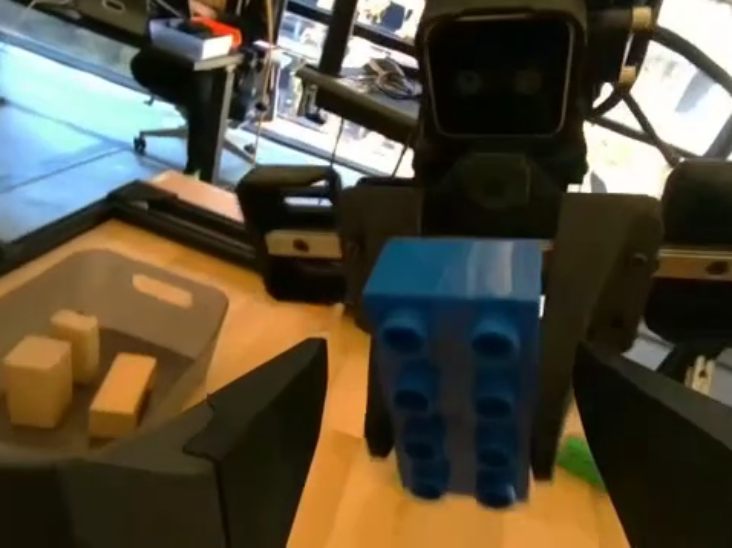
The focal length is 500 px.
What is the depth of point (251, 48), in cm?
229.6
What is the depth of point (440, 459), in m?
0.109
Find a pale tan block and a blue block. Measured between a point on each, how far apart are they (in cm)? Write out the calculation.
Pale tan block: pixel (37, 365), depth ≈ 34.7 cm
Blue block: pixel (452, 293), depth ≈ 8.7 cm
Difference across the image ≈ 27.6 cm
Depth difference = 34.7 − 8.7 = 26.0 cm
Distance = √(difference across the image² + depth difference²) = √(27.6² + 26.0²) = 37.9 cm
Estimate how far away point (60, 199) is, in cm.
225.8
